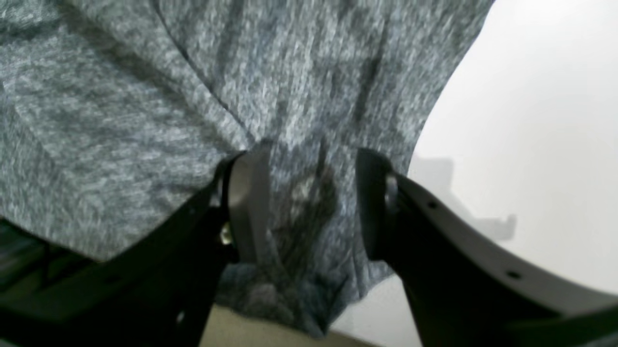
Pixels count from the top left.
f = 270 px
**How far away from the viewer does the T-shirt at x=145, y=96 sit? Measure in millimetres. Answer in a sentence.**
The T-shirt at x=145, y=96 sits 115 mm from the camera.

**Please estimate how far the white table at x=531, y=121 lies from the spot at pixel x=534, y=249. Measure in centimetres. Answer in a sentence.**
Going straight from the white table at x=531, y=121 to the spot at pixel x=534, y=249 covers 7.1 cm.

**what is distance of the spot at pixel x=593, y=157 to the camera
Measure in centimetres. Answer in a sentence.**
Looking through the camera, the spot at pixel x=593, y=157 is about 13.6 cm away.

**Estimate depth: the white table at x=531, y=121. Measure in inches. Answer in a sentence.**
In camera coordinates, the white table at x=531, y=121 has a depth of 5.1 in.

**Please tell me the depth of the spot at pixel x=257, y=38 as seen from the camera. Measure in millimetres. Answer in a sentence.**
The z-distance from the camera to the spot at pixel x=257, y=38 is 123 mm.

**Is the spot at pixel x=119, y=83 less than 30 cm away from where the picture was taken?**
Yes.

